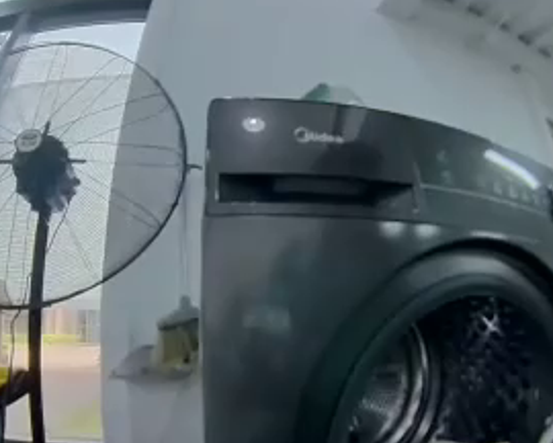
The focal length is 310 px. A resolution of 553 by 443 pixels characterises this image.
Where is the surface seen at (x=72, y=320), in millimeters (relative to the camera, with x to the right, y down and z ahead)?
(-878, 379, 1126)

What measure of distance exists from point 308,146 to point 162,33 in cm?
137.8

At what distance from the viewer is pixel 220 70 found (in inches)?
50.58

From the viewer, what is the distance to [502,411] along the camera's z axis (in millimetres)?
461

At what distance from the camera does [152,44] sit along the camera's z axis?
1.282 m

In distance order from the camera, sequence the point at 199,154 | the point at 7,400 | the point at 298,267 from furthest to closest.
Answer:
the point at 199,154 > the point at 7,400 > the point at 298,267

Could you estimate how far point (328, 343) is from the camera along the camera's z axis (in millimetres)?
237

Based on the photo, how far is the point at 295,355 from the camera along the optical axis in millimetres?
230

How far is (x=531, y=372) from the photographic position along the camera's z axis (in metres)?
0.429

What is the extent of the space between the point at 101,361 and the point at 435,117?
1.740 m

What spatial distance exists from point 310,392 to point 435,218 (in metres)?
0.207

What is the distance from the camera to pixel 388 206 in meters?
0.292

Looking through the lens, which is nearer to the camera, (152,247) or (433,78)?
(152,247)

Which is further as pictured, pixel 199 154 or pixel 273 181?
pixel 199 154

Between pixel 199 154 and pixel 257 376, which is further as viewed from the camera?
pixel 199 154

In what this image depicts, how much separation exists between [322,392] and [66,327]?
4.348 feet

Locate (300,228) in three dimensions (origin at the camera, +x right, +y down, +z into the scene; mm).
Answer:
(20, 6, 268)

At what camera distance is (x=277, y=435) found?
0.672 feet

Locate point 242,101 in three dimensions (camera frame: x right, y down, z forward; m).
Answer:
(-0.033, -0.120, 0.314)

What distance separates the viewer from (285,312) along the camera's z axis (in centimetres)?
24.1

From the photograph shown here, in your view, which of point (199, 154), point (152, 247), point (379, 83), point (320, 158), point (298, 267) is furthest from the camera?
point (379, 83)

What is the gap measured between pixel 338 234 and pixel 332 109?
0.135 m

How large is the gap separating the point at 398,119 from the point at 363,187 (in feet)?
0.331
